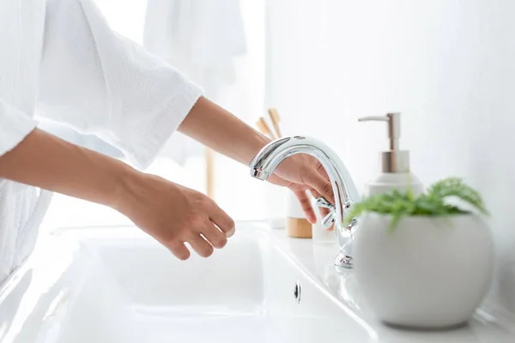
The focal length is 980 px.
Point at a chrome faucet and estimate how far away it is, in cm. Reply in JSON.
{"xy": [336, 179], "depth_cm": 119.9}
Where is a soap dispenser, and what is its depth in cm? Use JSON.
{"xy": [393, 162], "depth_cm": 113.2}
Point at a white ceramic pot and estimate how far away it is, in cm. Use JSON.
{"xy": [423, 268], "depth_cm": 93.4}
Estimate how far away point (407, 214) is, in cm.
95.2
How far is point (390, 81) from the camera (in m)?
1.364
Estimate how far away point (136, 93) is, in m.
1.433
